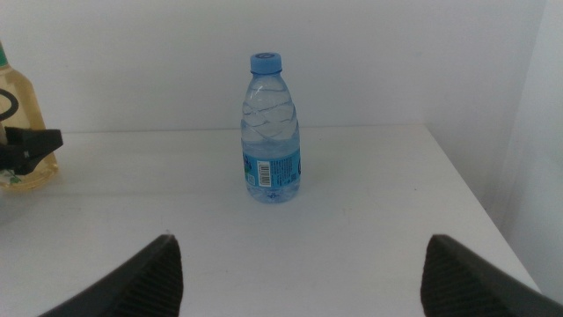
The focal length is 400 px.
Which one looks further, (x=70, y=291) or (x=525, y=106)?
(x=525, y=106)

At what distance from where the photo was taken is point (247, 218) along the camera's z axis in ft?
1.45

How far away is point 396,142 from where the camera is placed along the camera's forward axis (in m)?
0.61

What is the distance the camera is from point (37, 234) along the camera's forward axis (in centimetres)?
42.4

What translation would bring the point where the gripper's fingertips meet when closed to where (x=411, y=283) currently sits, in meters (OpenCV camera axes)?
(0.109, 0.081, 0.237)

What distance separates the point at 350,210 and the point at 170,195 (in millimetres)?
218

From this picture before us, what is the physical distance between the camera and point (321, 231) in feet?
1.38

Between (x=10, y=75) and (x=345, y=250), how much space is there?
431 millimetres

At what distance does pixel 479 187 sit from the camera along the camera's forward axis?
0.73 metres

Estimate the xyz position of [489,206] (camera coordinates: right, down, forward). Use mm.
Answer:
(382, 89, 735)

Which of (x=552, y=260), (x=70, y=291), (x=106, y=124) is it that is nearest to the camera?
(x=70, y=291)

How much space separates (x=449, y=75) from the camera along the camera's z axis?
2.038ft

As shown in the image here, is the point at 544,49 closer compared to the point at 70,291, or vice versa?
the point at 70,291

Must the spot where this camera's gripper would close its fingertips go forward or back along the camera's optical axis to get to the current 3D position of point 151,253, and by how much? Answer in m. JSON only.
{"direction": "back", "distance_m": 0.018}

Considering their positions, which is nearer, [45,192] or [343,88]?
[45,192]

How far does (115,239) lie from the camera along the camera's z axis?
1.365 ft

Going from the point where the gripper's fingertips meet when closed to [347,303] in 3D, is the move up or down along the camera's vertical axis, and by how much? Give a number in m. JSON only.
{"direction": "down", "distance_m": 0.092}

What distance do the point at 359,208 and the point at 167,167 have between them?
0.877 ft

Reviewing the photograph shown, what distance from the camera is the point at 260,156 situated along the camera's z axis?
0.42 m

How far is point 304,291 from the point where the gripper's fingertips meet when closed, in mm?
247

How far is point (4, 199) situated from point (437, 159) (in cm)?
56.0

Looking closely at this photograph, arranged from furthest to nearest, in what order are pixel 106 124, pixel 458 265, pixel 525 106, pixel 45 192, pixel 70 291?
pixel 106 124 > pixel 525 106 > pixel 45 192 > pixel 70 291 > pixel 458 265

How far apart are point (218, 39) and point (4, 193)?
34.8 cm

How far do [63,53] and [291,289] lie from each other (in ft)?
1.66

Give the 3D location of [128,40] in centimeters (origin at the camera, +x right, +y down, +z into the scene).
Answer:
(-22.8, -17.6, 59.8)

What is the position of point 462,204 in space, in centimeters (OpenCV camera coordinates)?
(20.8, 5.4, 46.1)

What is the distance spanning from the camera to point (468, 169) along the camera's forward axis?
2.327 feet
